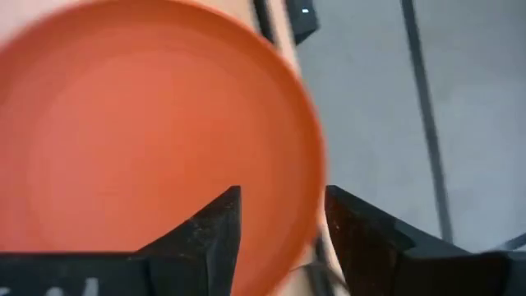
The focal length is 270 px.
depth to the orange-red plate seen at 157,140 ... 19.3 centimeters
the orange-red plate seen at 157,140 offset left or right ... 8.6 centimeters to the left
